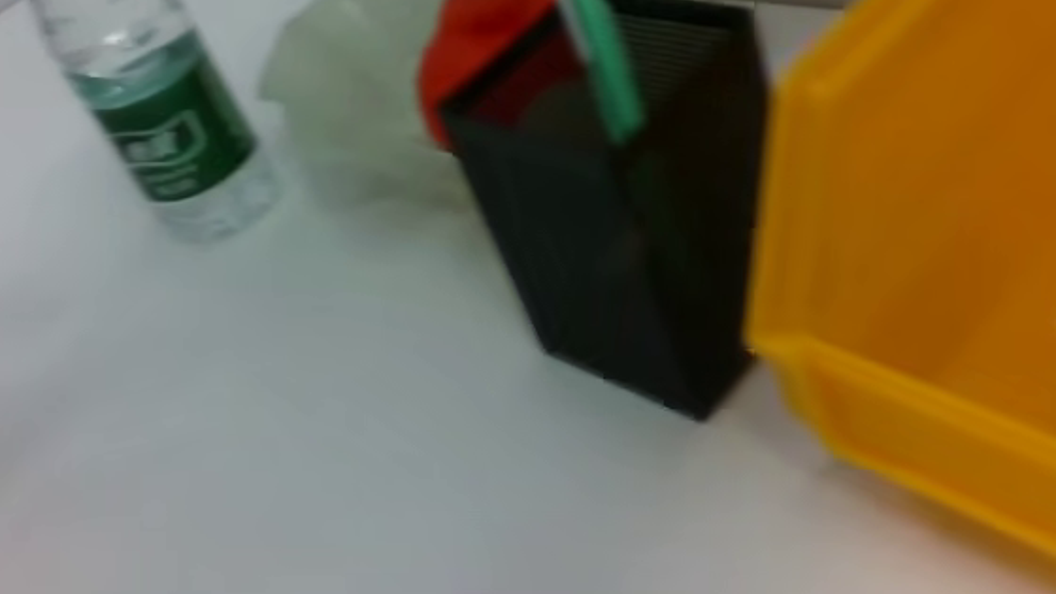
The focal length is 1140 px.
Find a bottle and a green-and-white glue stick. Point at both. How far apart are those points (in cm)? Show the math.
Bottle: at (142, 65), depth ≈ 48.8 cm
Green-and-white glue stick: at (596, 46), depth ≈ 36.5 cm
Gap in the image plane ≈ 18.0 cm
Depth gap = 48.8 − 36.5 = 12.3 cm
Total distance = √(gap in the image plane² + depth gap²) = √(18.0² + 12.3²) = 21.8 cm
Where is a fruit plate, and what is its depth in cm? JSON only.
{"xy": [340, 46], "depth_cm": 57.1}
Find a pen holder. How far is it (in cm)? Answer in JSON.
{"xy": [642, 236], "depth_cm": 31.9}
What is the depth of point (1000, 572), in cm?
29.6
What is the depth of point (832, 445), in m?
0.305
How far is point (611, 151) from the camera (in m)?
0.301
